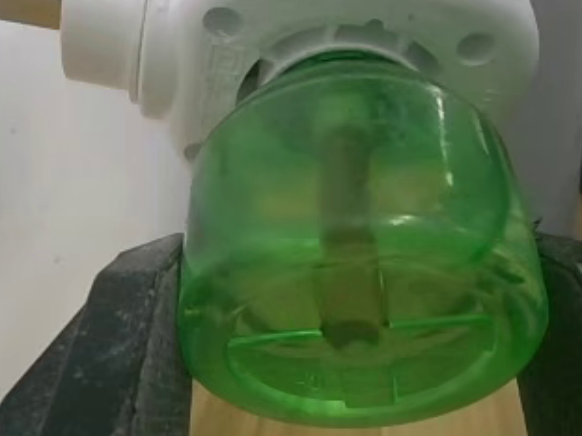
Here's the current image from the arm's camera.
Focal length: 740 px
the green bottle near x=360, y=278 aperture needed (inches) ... 1.5
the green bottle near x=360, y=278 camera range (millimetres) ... 76
